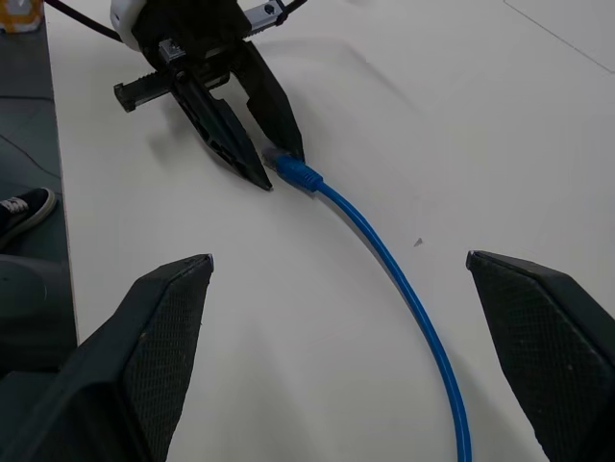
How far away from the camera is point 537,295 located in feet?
0.24

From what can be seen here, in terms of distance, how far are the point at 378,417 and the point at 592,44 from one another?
349 mm

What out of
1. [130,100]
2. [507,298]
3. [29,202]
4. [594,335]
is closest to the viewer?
[594,335]

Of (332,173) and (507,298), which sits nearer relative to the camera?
(507,298)

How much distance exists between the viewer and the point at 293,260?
0.639ft

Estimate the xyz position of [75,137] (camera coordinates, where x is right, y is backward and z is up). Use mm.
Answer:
(-150, -248, 62)

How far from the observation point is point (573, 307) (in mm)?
67

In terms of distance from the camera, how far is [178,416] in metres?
0.08

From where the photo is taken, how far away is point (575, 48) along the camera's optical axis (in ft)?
1.01

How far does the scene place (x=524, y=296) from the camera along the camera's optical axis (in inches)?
3.05

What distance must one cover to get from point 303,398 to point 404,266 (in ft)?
0.27

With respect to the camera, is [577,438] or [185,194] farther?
[185,194]

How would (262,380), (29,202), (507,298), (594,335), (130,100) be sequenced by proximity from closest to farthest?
(594,335)
(507,298)
(262,380)
(130,100)
(29,202)

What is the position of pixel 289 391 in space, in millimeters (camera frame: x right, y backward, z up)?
(-5, -156, -66)

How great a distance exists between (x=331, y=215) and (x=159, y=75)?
0.12m

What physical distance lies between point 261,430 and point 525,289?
112 mm

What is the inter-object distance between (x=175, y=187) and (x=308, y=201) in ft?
0.26

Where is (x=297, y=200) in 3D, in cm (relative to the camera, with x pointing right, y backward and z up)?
(-0.3, -21.5, 1.7)

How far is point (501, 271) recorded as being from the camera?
87mm

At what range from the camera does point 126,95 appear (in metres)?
0.20

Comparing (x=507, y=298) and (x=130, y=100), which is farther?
(x=130, y=100)

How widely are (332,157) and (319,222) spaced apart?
0.160 feet

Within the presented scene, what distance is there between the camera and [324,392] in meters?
0.16
